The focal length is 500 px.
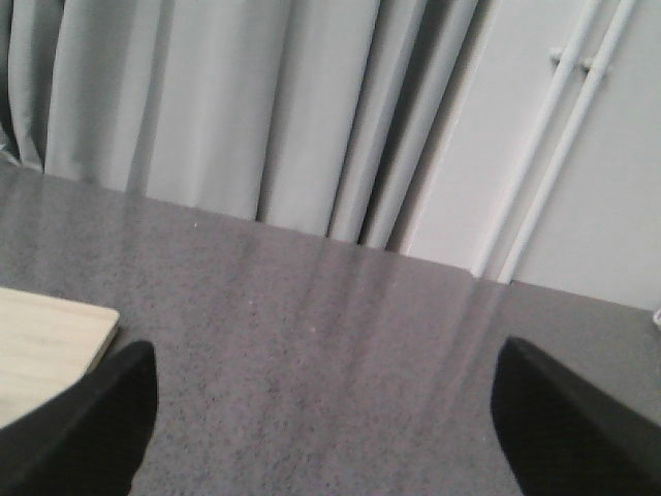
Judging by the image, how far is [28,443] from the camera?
0.07 m

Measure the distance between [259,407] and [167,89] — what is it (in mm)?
483

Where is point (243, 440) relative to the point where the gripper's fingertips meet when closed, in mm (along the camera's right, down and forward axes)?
(-64, 110, 236)

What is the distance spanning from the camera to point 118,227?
0.60 m

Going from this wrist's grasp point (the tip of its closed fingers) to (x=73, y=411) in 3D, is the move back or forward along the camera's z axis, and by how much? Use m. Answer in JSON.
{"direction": "back", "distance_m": 0.035}

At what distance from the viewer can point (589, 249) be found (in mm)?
819

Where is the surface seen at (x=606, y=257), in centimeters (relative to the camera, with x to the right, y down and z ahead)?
(44.1, 3.4, 82.7)

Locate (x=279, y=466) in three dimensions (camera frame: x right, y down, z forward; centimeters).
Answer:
(-3.7, 15.4, 34.2)

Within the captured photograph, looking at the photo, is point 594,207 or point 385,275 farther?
point 594,207

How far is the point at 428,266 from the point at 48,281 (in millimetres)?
513

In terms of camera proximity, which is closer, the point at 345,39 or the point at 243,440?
the point at 243,440

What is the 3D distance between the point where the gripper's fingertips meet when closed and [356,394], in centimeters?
33.8

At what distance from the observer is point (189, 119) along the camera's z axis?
0.70 meters

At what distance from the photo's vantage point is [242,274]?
1.914ft

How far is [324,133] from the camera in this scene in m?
0.72

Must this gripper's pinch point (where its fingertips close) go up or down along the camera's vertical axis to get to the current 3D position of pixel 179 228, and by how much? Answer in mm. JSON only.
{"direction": "up", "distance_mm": 42}

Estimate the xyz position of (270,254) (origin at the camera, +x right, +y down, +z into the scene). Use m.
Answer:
(-0.083, 0.023, 0.652)

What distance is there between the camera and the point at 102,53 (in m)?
0.66

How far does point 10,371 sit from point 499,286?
0.65 meters

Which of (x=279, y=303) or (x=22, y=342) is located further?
(x=279, y=303)

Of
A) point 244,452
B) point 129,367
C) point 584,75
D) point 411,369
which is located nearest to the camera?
point 129,367

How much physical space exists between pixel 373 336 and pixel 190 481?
0.26m

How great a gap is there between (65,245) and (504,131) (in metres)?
0.59

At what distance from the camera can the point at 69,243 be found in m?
0.54

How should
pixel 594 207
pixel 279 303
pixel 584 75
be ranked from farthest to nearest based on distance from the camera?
pixel 594 207 > pixel 584 75 > pixel 279 303

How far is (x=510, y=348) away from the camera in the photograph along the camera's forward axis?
0.11 meters

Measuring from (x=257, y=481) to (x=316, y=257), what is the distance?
384mm
